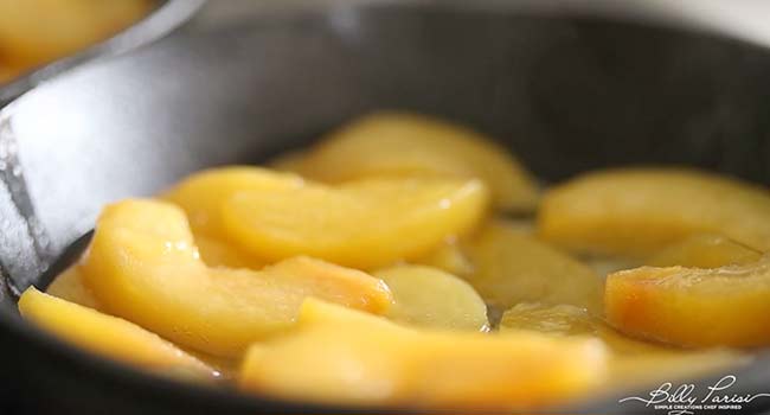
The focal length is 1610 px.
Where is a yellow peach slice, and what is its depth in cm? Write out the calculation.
Position in the image: (201, 294)
Edges: (83, 259), (384, 311)
Apparent span = sqrt((384 - 83)^2 + (311 - 259)^2) = 305 px
Actual span: about 6.2 cm
Distance = focal length * actual span / apparent span = 1610 * 6.2 / 305 = 32.7 cm
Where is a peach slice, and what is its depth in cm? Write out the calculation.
Position in the image: (417, 363)
Edges: (246, 356), (602, 374)
Apparent span = sqrt((602 - 246)^2 + (374 - 356)^2) = 356 px
Actual span: about 5.9 cm
Distance = focal length * actual span / apparent span = 1610 * 5.9 / 356 = 26.7 cm
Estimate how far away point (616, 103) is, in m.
0.419
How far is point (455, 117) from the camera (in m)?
0.432
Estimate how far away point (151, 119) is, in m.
0.395
